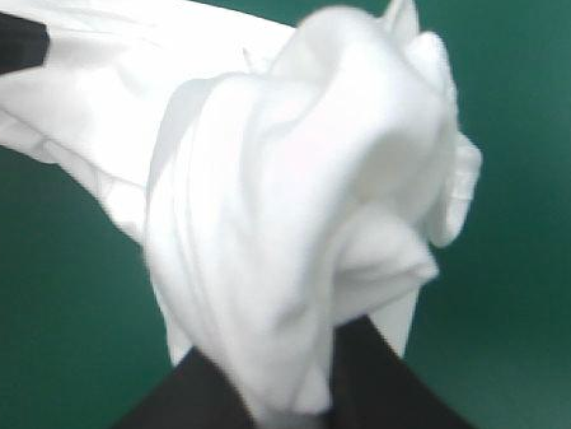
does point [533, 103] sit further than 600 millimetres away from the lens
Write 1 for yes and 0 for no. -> 0
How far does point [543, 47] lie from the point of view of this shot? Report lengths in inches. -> 10.2 inches.
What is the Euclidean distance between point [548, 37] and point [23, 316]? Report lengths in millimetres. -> 377 millimetres.
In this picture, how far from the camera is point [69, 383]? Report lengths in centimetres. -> 41.6 centimetres.
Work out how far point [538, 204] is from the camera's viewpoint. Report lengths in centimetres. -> 25.9 centimetres.
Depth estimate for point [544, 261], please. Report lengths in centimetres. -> 25.7 centimetres.
